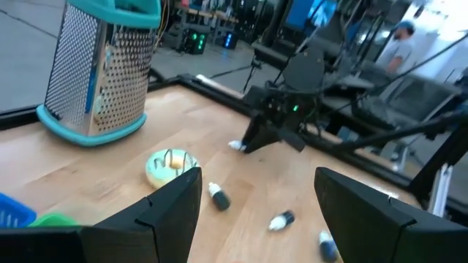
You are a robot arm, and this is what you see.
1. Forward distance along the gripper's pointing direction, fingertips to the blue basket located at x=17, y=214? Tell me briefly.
The blue basket located at x=17, y=214 is 2.6 inches ahead.
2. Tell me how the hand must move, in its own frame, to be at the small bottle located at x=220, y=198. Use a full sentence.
The small bottle located at x=220, y=198 is 1.3 inches to the left, 6.0 inches down and 7.8 inches forward.
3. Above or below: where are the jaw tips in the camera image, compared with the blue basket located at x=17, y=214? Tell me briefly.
In the camera image, the jaw tips are above the blue basket located at x=17, y=214.
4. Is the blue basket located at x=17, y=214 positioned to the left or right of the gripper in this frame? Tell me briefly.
From what I can see, left.
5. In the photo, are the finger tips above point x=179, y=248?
Yes.
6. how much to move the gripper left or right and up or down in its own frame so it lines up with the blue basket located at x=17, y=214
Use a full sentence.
The gripper should go 7.6 inches to the left and 3.0 inches down.
